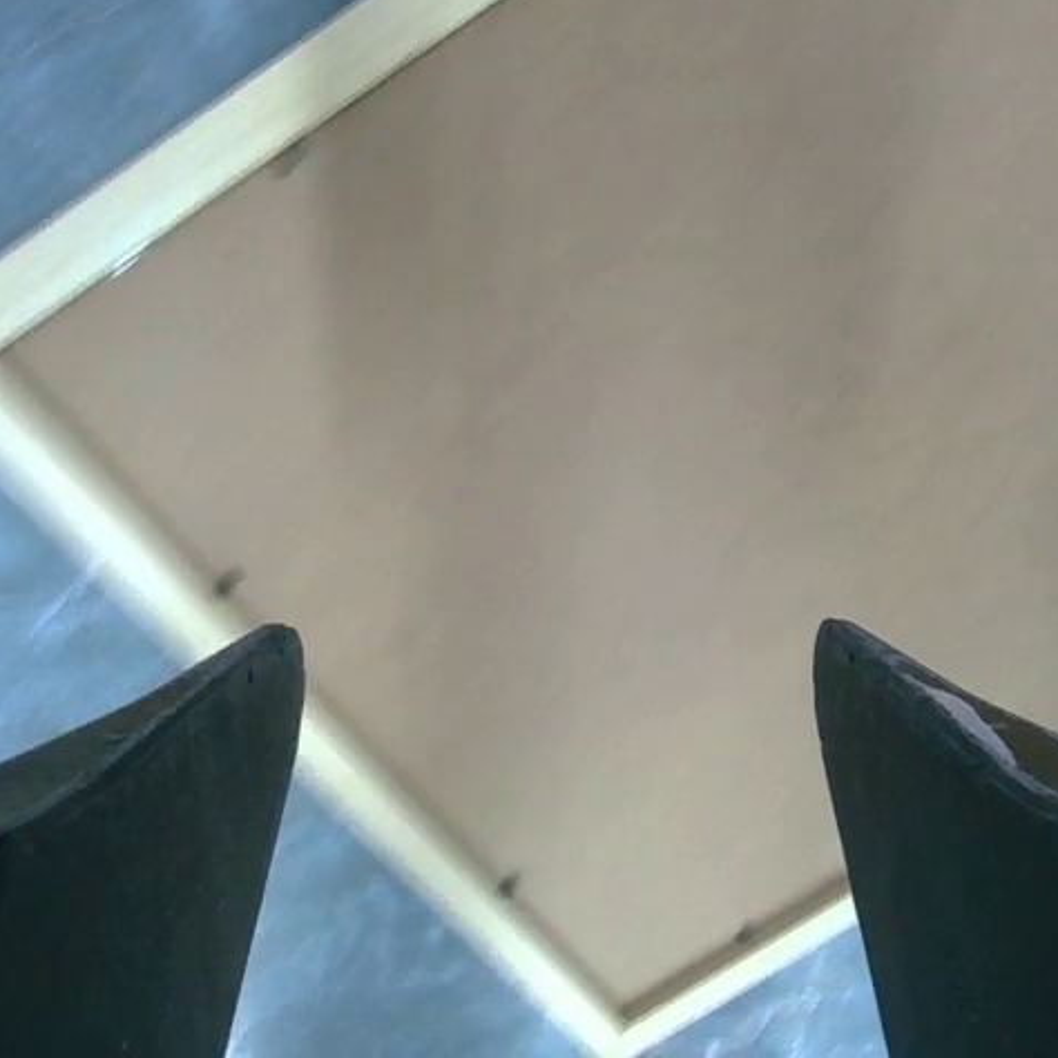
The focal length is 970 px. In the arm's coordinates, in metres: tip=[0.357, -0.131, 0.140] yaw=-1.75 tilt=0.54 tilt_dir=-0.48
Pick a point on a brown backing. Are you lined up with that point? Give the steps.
Brown backing: pixel (922, 311)
Where the gripper would land: (475, 424)
Offset right in the picture ≈ 0.131 m
Offset up in the picture ≈ 0.028 m
Picture right, in the arm's axes = (cos(yaw), sin(yaw)) = (cos(-1.75), sin(-1.75)) = (-0.178, -0.984)
Picture up, in the arm's axes = (-sin(yaw), cos(yaw)) = (0.984, -0.178)
Move = offset right × picture right + offset up × picture up = 0.131 × (-0.178, -0.984) + 0.028 × (0.984, -0.178) = (0.004, -0.134) m
Goal = tip + move = (0.357, -0.131) + (0.004, -0.134) = (0.361, -0.265) m
Length of the move = √(0.004² + (-0.134)²) = 0.134 m
Lined up (within 0.02 m)? 0.134 ≥ 0.02, so no
